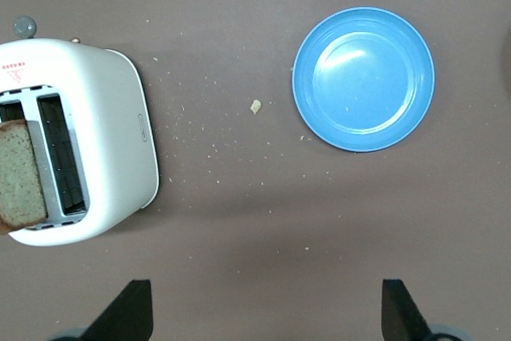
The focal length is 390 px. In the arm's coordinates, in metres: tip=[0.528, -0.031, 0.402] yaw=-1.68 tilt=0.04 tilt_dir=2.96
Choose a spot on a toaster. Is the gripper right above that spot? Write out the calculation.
Toaster: pixel (78, 95)
Spot straight below the gripper: (286, 147)
Gap right in the image: about -0.211 m
Gap up in the image: about 0.082 m
Image right, in the arm's axes = (cos(yaw), sin(yaw)) = (cos(-1.68), sin(-1.68)) = (-0.109, -0.994)
Image up, in the arm's axes = (-sin(yaw), cos(yaw)) = (0.994, -0.109)
Move = gap right * image right + gap up * image up = -0.211 * (-0.109, -0.994) + 0.082 * (0.994, -0.109) = (0.105, 0.201) m
Target = tip + move = (0.528, -0.031) + (0.105, 0.201) = (0.633, 0.170) m
Length of the move = sqrt(0.105^2 + 0.201^2) = 0.227 m
Lined up (within 0.02 m)? 0.227 >= 0.02, so no
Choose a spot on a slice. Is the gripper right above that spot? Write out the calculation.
Slice: pixel (6, 203)
Spot straight below the gripper: (286, 147)
Gap right in the image: about -0.259 m
Gap up in the image: about -0.016 m
Image right, in the arm's axes = (cos(yaw), sin(yaw)) = (cos(-1.68), sin(-1.68)) = (-0.109, -0.994)
Image up, in the arm's axes = (-sin(yaw), cos(yaw)) = (0.994, -0.109)
Move = gap right * image right + gap up * image up = -0.259 * (-0.109, -0.994) + (-0.016) * (0.994, -0.109) = (0.012, 0.259) m
Target = tip + move = (0.528, -0.031) + (0.012, 0.259) = (0.540, 0.228) m
Length of the move = sqrt(0.012^2 + 0.259^2) = 0.259 m
Lined up (within 0.02 m)? 0.259 >= 0.02, so no
